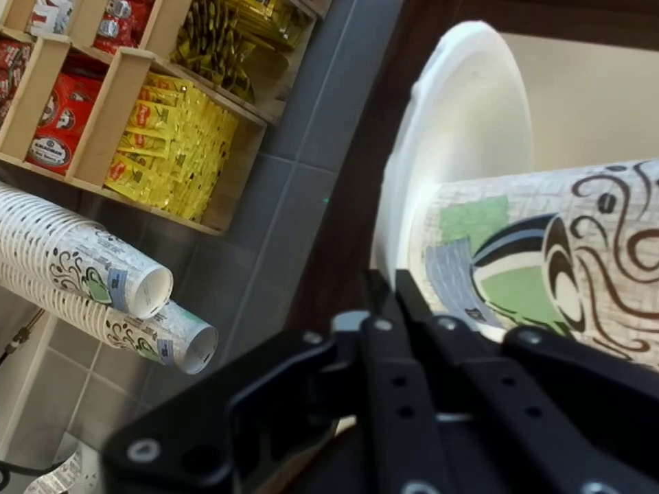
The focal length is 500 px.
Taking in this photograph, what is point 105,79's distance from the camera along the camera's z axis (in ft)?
1.784

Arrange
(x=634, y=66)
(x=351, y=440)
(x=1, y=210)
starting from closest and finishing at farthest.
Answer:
1. (x=351, y=440)
2. (x=634, y=66)
3. (x=1, y=210)

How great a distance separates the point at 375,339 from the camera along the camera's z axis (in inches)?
4.70

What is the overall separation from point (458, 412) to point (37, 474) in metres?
0.773

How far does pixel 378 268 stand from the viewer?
0.541ft

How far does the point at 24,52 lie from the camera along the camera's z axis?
625 millimetres

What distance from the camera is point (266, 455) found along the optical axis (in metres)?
0.106

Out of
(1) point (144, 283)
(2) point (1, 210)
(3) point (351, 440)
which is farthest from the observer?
(2) point (1, 210)

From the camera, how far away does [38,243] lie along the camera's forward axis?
0.525 m

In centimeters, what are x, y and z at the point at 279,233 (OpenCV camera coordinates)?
(-6.9, -1.9, 69.2)

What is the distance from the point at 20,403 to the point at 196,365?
41.7cm

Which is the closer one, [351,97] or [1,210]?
[1,210]

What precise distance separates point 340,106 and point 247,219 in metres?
0.203

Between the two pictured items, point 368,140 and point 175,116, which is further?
point 175,116

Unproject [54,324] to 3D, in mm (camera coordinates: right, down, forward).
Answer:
(-440, 124, 776)

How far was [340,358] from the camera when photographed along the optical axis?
123 millimetres

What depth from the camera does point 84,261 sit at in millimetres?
510

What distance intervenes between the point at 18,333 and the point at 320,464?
0.758m

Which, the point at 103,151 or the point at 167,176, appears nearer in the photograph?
the point at 103,151

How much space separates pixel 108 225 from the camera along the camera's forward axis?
785 mm

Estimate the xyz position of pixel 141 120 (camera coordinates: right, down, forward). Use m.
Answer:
(-0.210, -0.141, 0.548)

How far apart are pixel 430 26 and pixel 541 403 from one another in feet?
0.966

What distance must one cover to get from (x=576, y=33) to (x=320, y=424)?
28.8 centimetres
